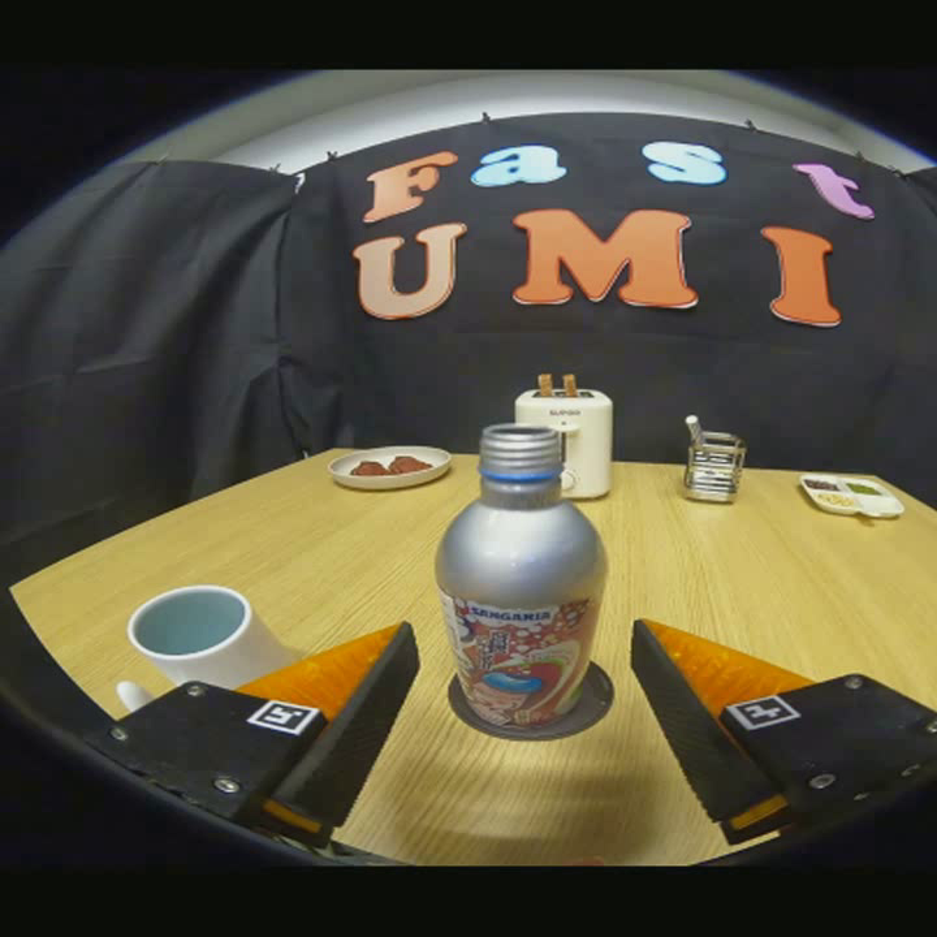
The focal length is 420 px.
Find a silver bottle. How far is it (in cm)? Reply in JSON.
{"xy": [521, 586], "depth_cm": 15.0}
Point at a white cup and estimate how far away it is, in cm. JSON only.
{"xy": [202, 635], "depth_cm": 17.6}
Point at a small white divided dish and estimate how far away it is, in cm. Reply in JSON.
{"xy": [851, 496], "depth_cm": 51.8}
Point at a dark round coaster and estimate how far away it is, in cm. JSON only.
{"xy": [594, 709], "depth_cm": 21.0}
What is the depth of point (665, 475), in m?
0.726
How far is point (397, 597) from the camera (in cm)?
34.9
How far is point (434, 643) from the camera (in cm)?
28.4
